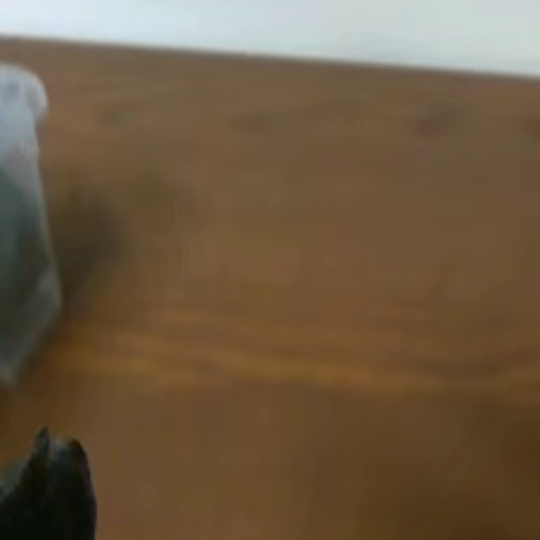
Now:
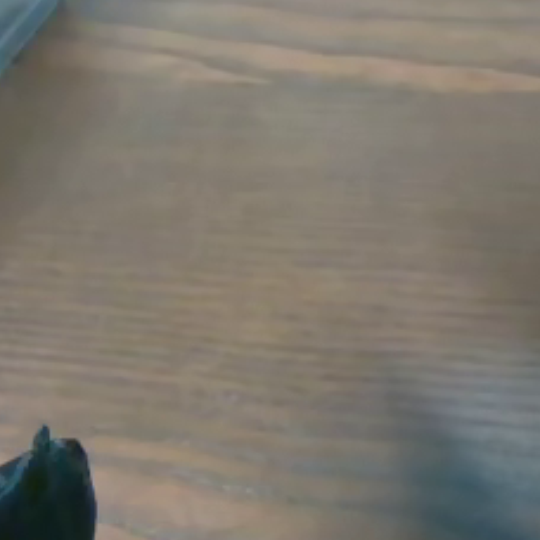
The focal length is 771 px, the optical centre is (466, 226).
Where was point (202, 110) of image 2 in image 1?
[179, 410]
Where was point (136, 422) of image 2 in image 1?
out of view
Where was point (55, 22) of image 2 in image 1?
[58, 329]
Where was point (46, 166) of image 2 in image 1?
hidden
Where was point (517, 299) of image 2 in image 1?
out of view
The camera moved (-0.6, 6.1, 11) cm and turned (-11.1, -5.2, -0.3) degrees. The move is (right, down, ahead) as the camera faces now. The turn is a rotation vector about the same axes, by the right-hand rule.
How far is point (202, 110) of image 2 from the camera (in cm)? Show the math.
Same point in image 1: (179, 410)
Lens distortion: small
Corrected for the turn = (179, 410) rotated by (11.1, 5.2, 0.3) degrees = (262, 253)
Disparity in y = 253 − 110 = 143 px
Pixels from centre = 253 − 226 = 27 px
Depth = (focal length × move down − pixels from centre × move ahead) ÷ disparity = (771 × 6.1 − 27 × 11) ÷ 143 = (4703.1 − 297) ÷ 143 = 4406.1 ÷ 143 = 30.8 cm
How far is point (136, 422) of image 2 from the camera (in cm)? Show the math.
Same point in image 1: out of view, so can't triangulate
Estimated depth ≈ 22.2 cm
